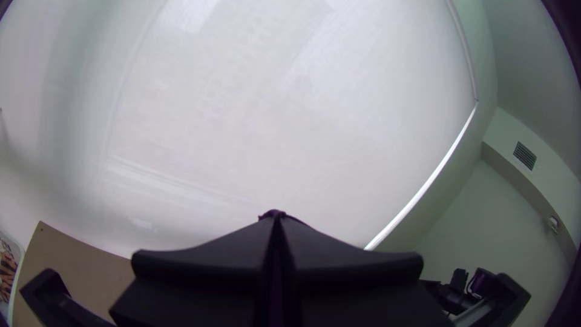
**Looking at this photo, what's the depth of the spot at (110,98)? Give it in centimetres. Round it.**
28 centimetres

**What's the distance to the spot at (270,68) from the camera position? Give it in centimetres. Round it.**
36 centimetres

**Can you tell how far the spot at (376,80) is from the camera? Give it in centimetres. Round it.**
45 centimetres

